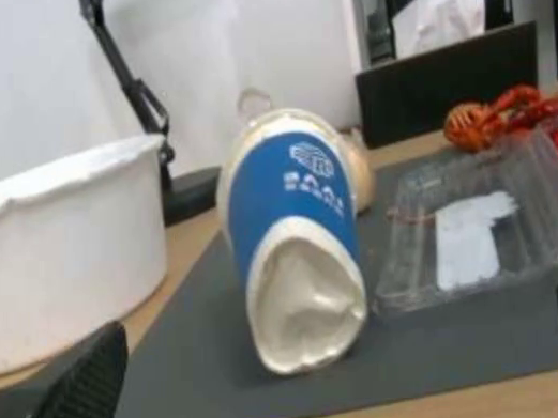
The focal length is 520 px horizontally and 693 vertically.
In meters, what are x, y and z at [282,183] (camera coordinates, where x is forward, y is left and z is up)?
(0.274, -0.002, 0.009)

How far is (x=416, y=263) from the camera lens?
32.2 cm

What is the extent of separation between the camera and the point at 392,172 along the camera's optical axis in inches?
22.18

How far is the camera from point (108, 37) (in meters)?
0.780

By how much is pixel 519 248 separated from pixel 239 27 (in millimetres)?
587

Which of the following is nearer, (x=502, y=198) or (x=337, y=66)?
(x=502, y=198)

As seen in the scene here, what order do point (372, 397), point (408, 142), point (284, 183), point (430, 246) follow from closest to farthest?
point (372, 397) → point (284, 183) → point (430, 246) → point (408, 142)

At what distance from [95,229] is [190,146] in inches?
20.06

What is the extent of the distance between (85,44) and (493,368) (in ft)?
2.692

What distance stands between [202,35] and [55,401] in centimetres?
79.7

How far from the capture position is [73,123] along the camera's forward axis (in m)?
0.912

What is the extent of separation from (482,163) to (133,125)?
62.8cm

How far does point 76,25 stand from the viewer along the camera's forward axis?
0.881m

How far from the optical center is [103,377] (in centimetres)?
10.3

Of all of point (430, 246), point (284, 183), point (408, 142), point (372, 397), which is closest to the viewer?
point (372, 397)

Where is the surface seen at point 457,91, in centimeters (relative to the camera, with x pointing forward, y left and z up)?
(68.5, -23.4, 11.4)

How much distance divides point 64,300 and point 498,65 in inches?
22.03

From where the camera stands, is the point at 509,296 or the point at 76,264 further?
the point at 76,264

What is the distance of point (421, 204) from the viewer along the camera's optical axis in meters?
0.417

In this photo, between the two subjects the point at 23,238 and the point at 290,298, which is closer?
the point at 290,298

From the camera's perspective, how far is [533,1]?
2.524 m

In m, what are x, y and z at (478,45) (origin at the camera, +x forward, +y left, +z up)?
(0.670, -0.254, 0.155)

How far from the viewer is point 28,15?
893mm
